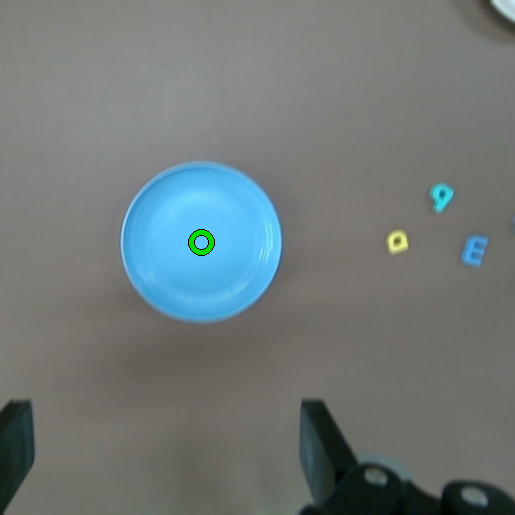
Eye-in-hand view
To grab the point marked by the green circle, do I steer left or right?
right
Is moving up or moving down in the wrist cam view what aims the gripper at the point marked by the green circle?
up
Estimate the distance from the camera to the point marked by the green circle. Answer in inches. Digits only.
22.6
